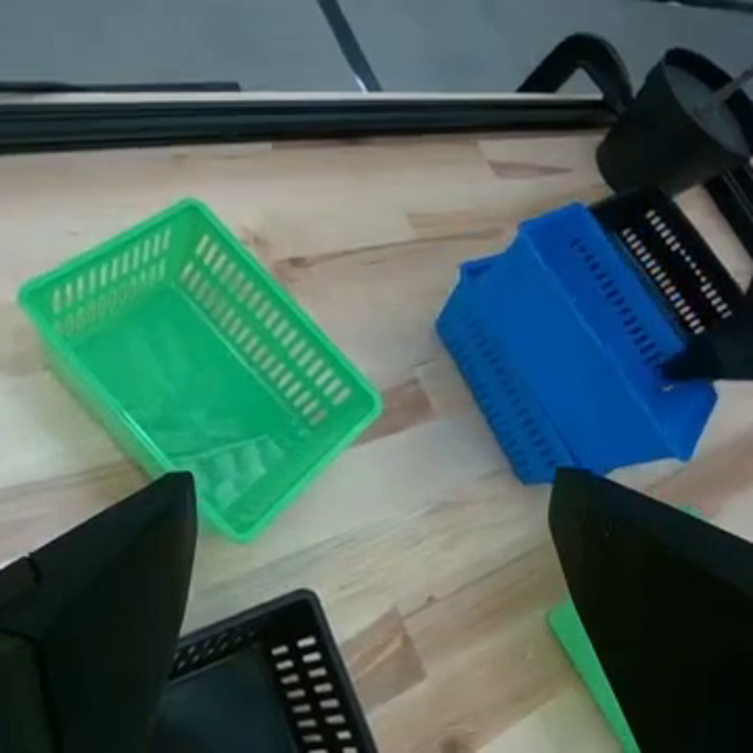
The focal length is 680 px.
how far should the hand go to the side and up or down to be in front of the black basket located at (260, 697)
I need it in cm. Left by 3.5 centimeters, then down by 19.5 centimeters
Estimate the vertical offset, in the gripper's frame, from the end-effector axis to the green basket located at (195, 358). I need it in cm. Down by 6.2 centimeters
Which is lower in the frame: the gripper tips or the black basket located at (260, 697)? The black basket located at (260, 697)
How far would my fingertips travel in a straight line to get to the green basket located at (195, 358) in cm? Approx. 28.6 centimeters
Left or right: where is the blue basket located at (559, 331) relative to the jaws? Right
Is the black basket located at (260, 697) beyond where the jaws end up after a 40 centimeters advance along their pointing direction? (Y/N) N
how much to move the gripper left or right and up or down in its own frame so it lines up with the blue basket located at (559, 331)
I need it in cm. Right by 13.0 centimeters, then down by 4.9 centimeters
